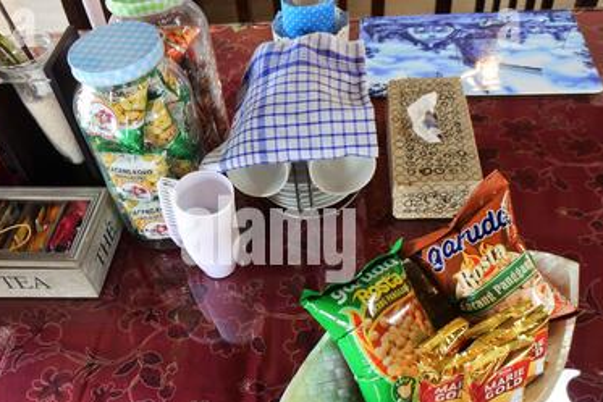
What's the depth to the green snack packet seen at x=377, y=335 in cm? A rough figure will do.
Answer:
90 centimeters, roughly.
What distance is the blue checkered cloth seen at x=301, y=105 from the camera at in cm? A rough figure will do.
Answer:
Approximately 103 centimeters.
Tell me the distance from the viewpoint to the blue placemat seen at x=484, y=52. Measure in cm. A rough figure will do.
Answer:
The camera is 135 centimeters from the blue placemat seen at x=484, y=52.
Quick check: how far is the orange snack packet seen at x=487, y=257 from the blue checkered cloth seen at x=301, y=105 in cm? A rough figure will do.
Answer:
28 centimeters or so.
what depth is the black plastic holder seen at x=25, y=126 at
Measure in cm. A rough figure will do.
Answer:
The camera is 110 centimeters from the black plastic holder seen at x=25, y=126.
Could you estimate how far the spot at pixel x=288, y=236 is from the camera in cm? A rough figure will do.
Answer:
The camera is 113 centimeters from the spot at pixel x=288, y=236.
Tell me which of the orange snack packet seen at x=487, y=257 and the spot at pixel x=446, y=154 is more distant from the lens.
Answer:
It's the spot at pixel x=446, y=154.
How far is it from the black plastic holder seen at x=25, y=126 over to the glass jar with lid seen at x=136, y=120 in cm? A rough figure will do.
Answer:
roughly 21 centimeters
